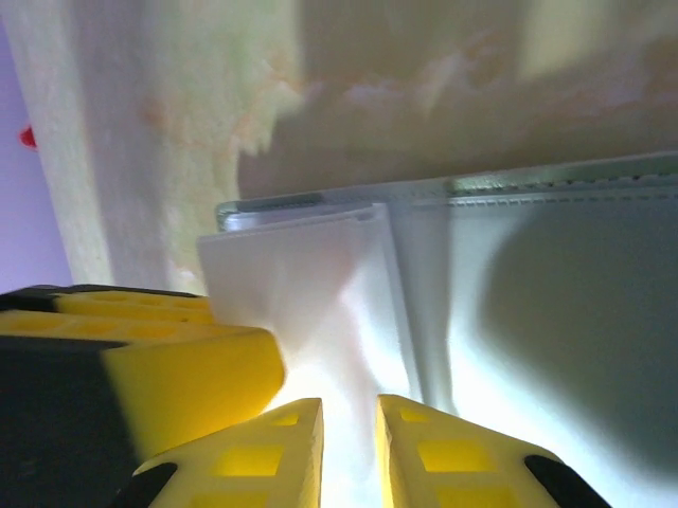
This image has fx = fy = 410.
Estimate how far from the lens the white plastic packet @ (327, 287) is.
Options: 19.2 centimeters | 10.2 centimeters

10.2 centimeters

